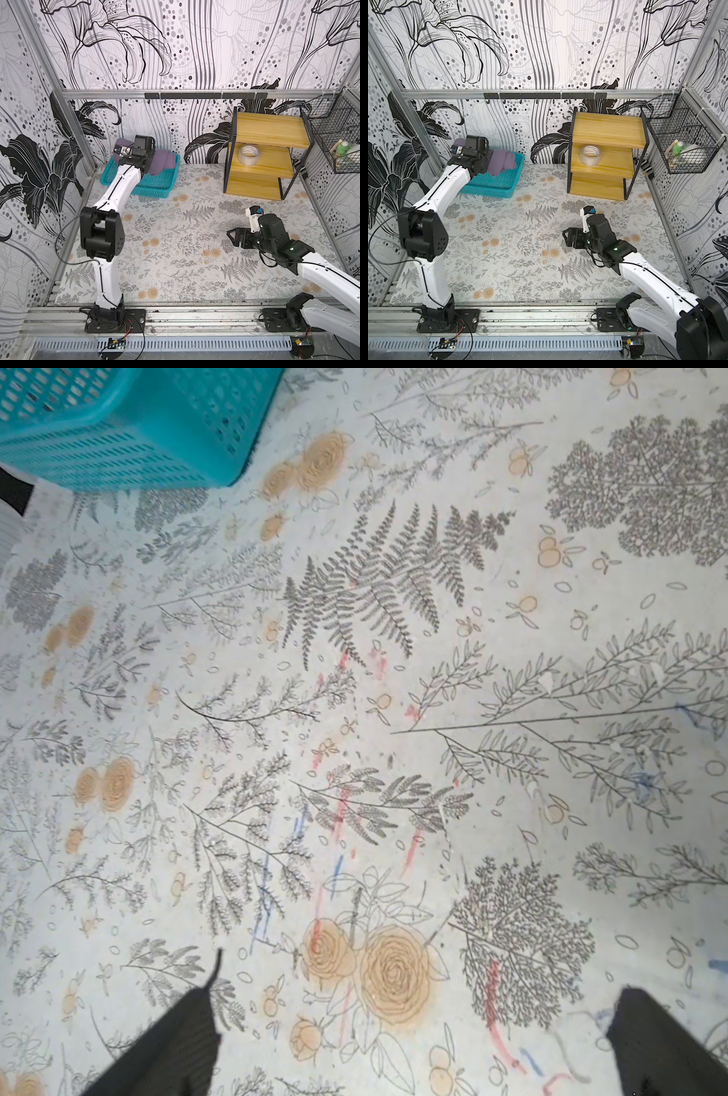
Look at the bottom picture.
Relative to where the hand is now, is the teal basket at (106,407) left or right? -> left
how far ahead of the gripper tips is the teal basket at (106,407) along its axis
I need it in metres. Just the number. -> 0.266
